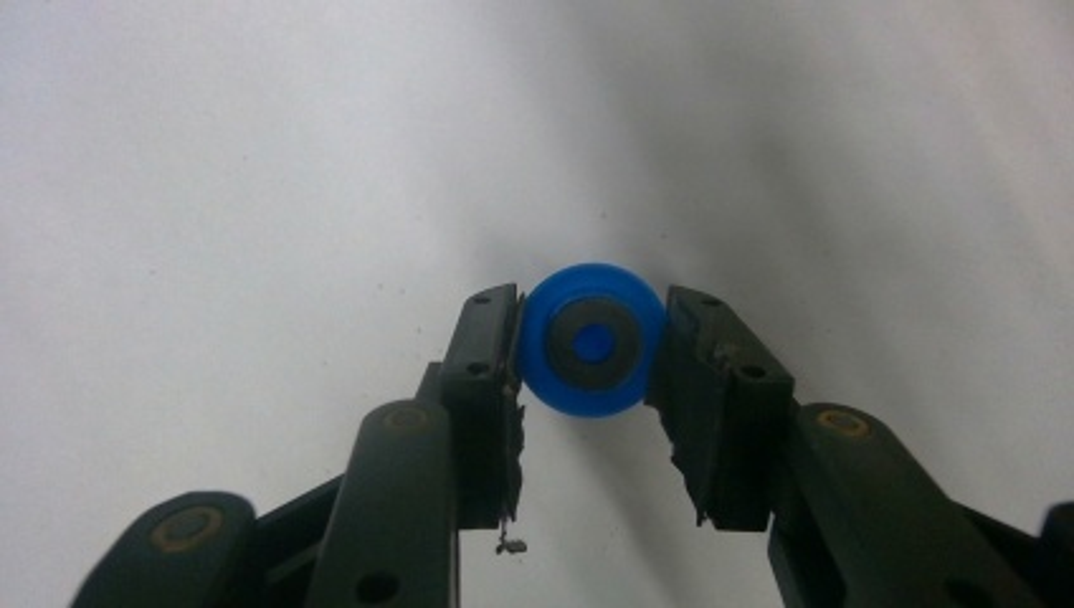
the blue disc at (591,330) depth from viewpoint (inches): 3
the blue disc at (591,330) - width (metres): 0.02
